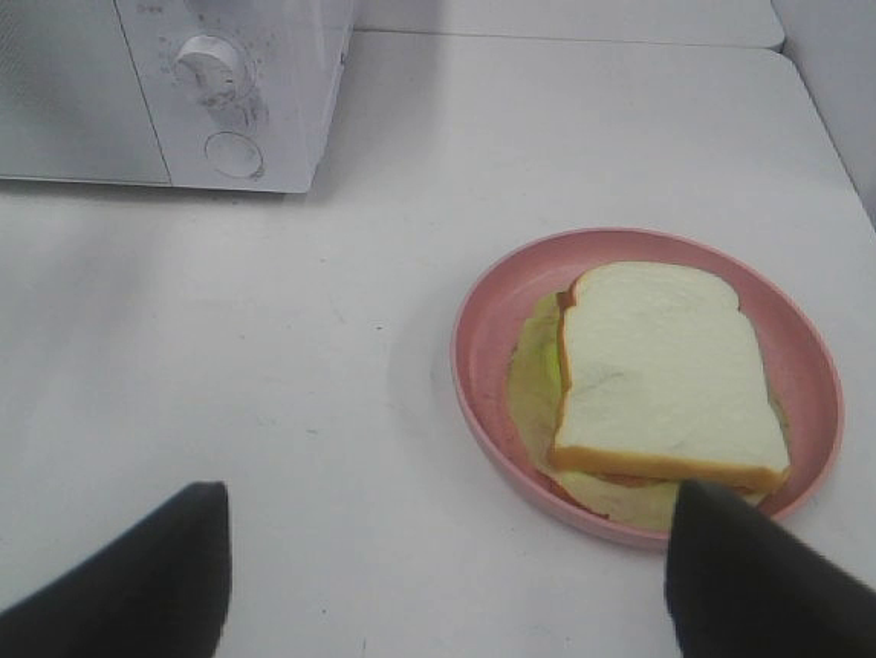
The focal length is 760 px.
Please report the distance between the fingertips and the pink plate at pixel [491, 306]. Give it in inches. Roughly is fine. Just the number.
13
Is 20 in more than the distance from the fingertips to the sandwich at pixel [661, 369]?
Yes
